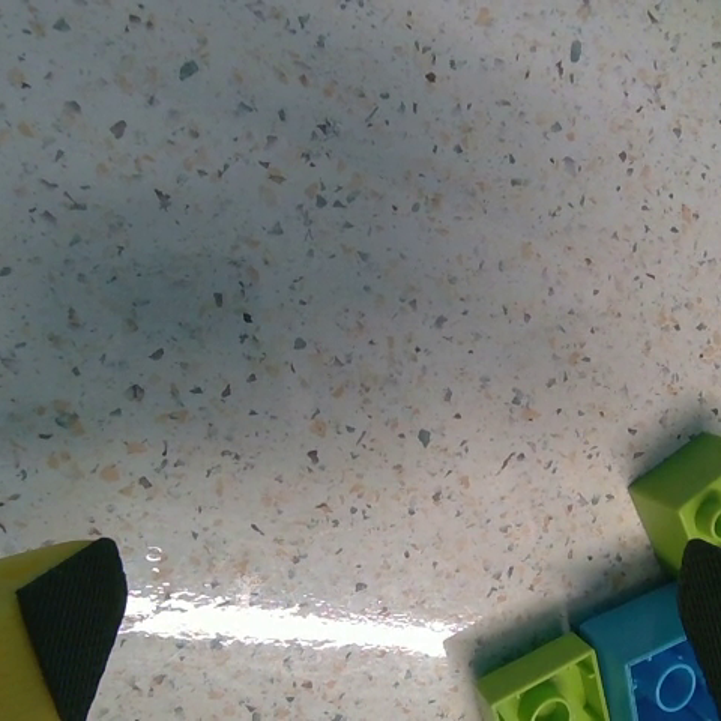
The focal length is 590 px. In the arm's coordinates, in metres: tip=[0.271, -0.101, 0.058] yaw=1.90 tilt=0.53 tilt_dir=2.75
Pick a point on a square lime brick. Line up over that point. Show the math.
Square lime brick: pixel (552, 684)
Going straight down, the gripper lands at: (328, 488)
Offset right in the image: about 0.058 m
Offset up in the image: about -0.058 m
Image right, in the arm's axes = (cos(yaw), sin(yaw)) = (cos(1.90), sin(1.90)) = (-0.323, 0.946)
Image up, in the arm's axes = (-sin(yaw), cos(yaw)) = (-0.946, -0.323)
Move = offset right * image right + offset up * image up = 0.058 * (-0.323, 0.946) + (-0.058) * (-0.946, -0.323) = (0.036, 0.074) m
Target = tip + move = (0.271, -0.101) + (0.036, 0.074) = (0.307, -0.027) m
Length of the move = sqrt(0.036^2 + 0.074^2) = 0.082 m
Lined up to begin with (within 0.02 m)? 0.082 >= 0.02, so no
